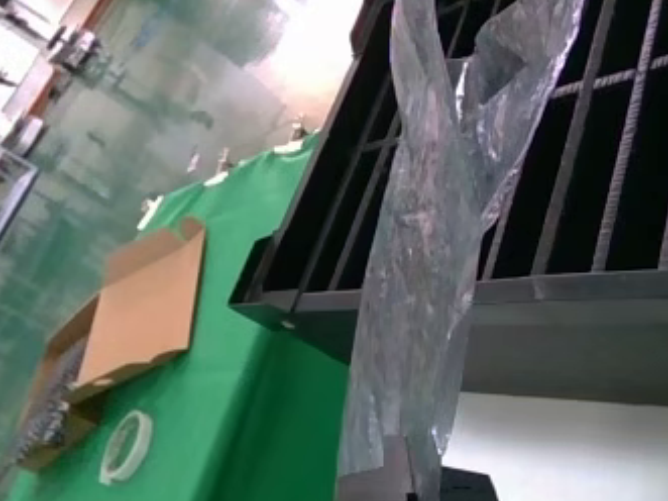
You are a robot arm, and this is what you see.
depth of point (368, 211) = 2.0ft.
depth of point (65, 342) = 4.4ft.
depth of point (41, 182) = 21.2ft.
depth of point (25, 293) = 16.9ft.
